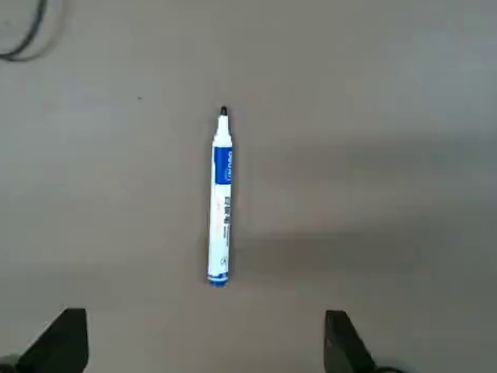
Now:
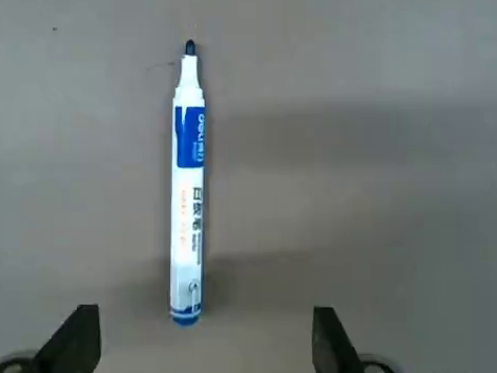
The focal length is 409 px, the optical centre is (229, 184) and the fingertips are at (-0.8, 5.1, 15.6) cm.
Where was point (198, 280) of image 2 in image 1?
[226, 256]
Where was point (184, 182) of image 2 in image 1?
[219, 192]
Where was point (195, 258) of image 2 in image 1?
[225, 242]
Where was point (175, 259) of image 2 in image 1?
[212, 241]
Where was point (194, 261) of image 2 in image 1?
[224, 244]
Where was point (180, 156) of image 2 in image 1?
[217, 176]
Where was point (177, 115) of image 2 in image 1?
[215, 151]
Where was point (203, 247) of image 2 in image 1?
[230, 235]
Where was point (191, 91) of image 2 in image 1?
[224, 138]
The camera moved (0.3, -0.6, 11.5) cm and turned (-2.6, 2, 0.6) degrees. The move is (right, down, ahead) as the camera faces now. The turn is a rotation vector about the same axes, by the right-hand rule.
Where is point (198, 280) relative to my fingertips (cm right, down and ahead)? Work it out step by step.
Match in image 1: (226, 256)
Lens distortion: small
With the camera's turn undone = (226, 256) rotated by (2.6, -2, -0.6) degrees = (212, 237)
Parallax in y = 237 − 280 = -43 px
Pixels from centre = 237 − 184 = 53 px
Depth = (focal length × move down − pixels from centre × move ahead) ÷ parallax = (409 × (-0.6) − 53 × 11.5) ÷ (-43) = (-245.4 − 609.5) ÷ (-43) = -854.9 ÷ (-43) = 19.9 cm
Right of the camera = (x − centre x) × depth ÷ focal length = (198 − 229) × 19.9 ÷ 409 = -1.5 cm
Down from the camera = (y − centre y) × depth ÷ focal length = (280 − 184) × 19.9 ÷ 409 = 4.7 cm
From the fingertips = (right, down, depth) − fingertips = (-1.5, 4.7, 19.9) − (-0.8, 5.1, 15.6) = (-0.7, -0.4, 4.3) cm
Between the fingers? no
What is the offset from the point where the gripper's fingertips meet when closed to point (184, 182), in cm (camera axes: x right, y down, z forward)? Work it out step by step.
Match in image 1: (219, 192)
Lens distortion: small
With the camera's turn undone = (219, 192) rotated by (2.6, -2, -0.6) degrees = (205, 174)
Parallax in x = 205 − 184 = 21 px
Pixels from centre = 205 − 229 = -24 px
Depth = (focal length × move right − pixels from centre × move ahead) ÷ parallax = (409 × 0.3 − (-24) × 11.5) ÷ 21 = (122.7 − (-276)) ÷ 21 = 398.7 ÷ 21 = 19.0 cm
Right of the camera = (x − centre x) × depth ÷ focal length = (184 − 229) × 19.0 ÷ 409 = -2.1 cm
Down from the camera = (y − centre y) × depth ÷ focal length = (182 − 184) × 19.0 ÷ 409 = -0.1 cm
From the fingertips = (right, down, depth) − fingertips = (-2.1, -0.1, 19.0) − (-0.8, 5.1, 15.6) = (-1.3, -5.2, 3.4) cm
Between the fingers? no
